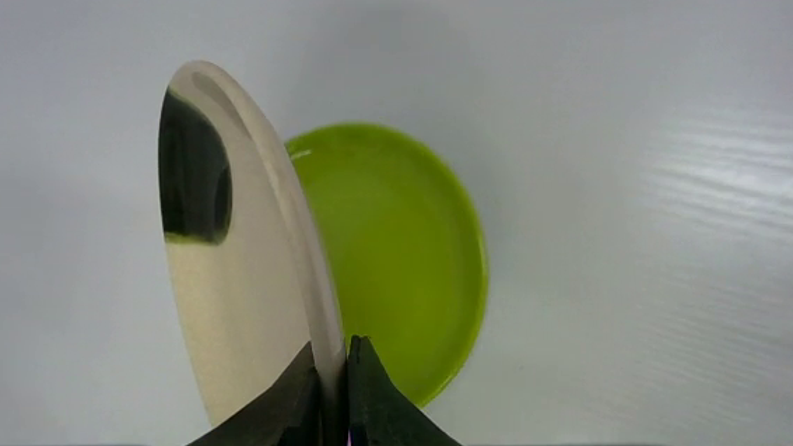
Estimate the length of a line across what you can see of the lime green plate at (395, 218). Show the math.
Real size ≈ 12.9 cm
Edge pixels: (364, 125), (445, 383)
Size in pixels = sqrt((445 - 364)^2 + (383 - 125)^2) = 270 px
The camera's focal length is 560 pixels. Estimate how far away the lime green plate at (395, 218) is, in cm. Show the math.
Distance from the camera = focal length * real size / size in pixels = 560 * 12.9 / 270 = 26.8 cm
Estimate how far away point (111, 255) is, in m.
0.362
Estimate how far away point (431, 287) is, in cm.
26.2
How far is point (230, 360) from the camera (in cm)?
20.3
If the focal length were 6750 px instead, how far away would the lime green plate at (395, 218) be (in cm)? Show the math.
Distance from the camera = focal length * real size / size in pixels = 6750 * 12.9 / 270 = 322.5 cm
